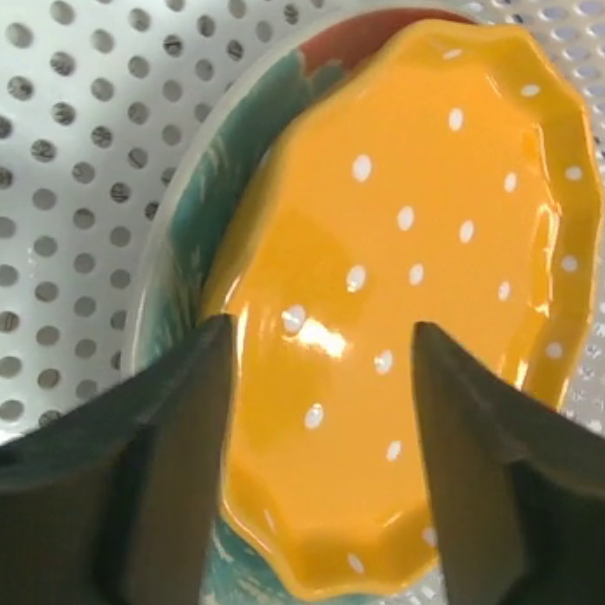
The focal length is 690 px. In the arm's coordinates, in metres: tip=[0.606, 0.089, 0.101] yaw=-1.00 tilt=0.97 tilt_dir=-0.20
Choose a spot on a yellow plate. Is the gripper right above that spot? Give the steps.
Yellow plate: pixel (432, 193)
Going straight down, the gripper lands at: (217, 296)
Error right in the image ~ 0.087 m
Error up in the image ~ 0.018 m
Image right, in the arm's axes = (cos(yaw), sin(yaw)) = (cos(-1.00), sin(-1.00)) = (0.540, -0.841)
Image up, in the arm's axes = (-sin(yaw), cos(yaw)) = (0.841, 0.540)
Move = error right * image right + error up * image up = 0.087 * (0.540, -0.841) + 0.018 * (0.841, 0.540) = (0.062, -0.063) m
Target = tip + move = (0.606, 0.089) + (0.062, -0.063) = (0.668, 0.026) m
Length of the move = sqrt(0.062**2 + (-0.063)**2) = 0.088 m
Lined up (within 0.02 m)? 0.088 >= 0.02, so no
